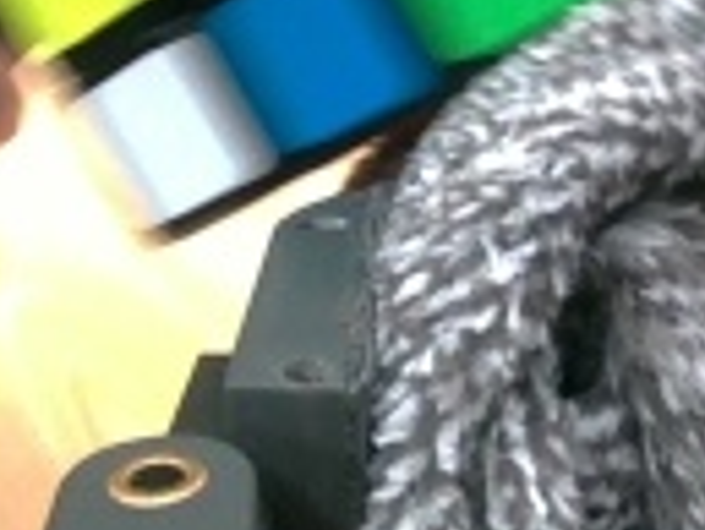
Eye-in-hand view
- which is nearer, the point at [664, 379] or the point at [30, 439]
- the point at [664, 379]
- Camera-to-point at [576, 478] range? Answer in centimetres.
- around 8.3 cm
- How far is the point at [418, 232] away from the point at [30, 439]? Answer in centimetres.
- around 23.1 cm
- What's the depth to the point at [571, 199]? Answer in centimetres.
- around 8.2 cm
